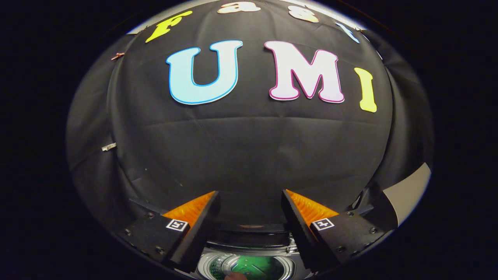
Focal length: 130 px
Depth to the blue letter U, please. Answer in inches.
~15.3 inches

